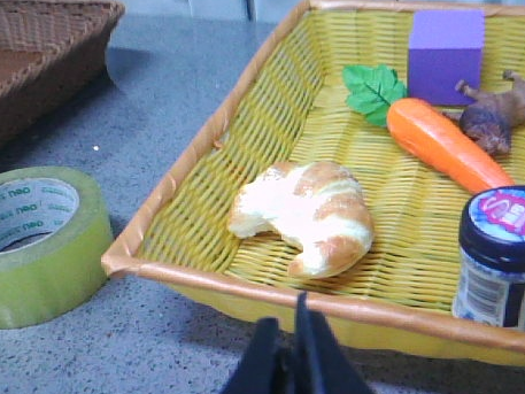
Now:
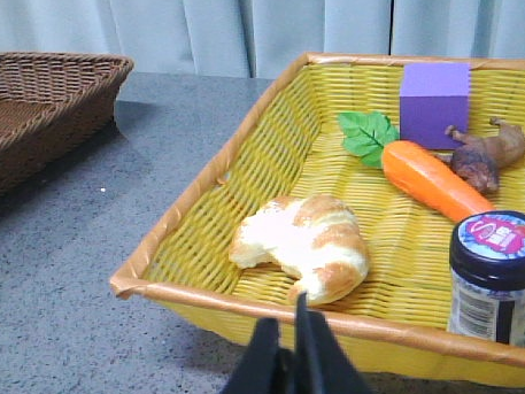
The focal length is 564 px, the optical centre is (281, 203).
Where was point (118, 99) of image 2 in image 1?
[110, 46]
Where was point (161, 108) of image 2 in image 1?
[155, 56]
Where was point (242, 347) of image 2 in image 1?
[242, 322]
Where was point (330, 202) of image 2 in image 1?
[333, 170]
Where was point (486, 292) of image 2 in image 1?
[497, 273]
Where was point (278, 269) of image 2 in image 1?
[278, 238]
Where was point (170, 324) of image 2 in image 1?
[168, 296]
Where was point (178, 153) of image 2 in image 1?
[174, 107]
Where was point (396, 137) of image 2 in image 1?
[404, 93]
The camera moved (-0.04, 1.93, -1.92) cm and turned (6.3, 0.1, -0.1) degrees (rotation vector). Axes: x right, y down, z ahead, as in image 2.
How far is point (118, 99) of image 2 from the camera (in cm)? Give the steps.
Same point in image 1: (110, 46)
Lens distortion: small
Corrected for the turn = (110, 46) rotated by (-6.3, -0.1, 0.1) degrees = (113, 111)
Parallax in y = 111 - 99 = 12 px
Pixels from centre = 111 - 203 = -92 px
Depth = (focal length * move down - pixels from centre * move ahead) / parallax = (564 * 1.93 - (-92) * (-1.92)) / 12 = (1088.52 - 176.64) / 12 = 911.88 / 12 = 76.0 cm
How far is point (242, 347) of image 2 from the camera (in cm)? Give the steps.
Same point in image 1: (242, 322)
Lens distortion: small
Corrected for the turn = (242, 322) rotated by (-6.3, -0.1, 0.1) degrees = (240, 389)
Parallax in y = 389 - 347 = 42 px
Pixels from centre = 389 - 203 = 186 px
Depth = (focal length * move down - pixels from centre * move ahead) / parallax = (564 * 1.93 - 186 * (-1.92)) / 42 = (1088.52 - (-357.12)) / 42 = 1445.64 / 42 = 34.4 cm
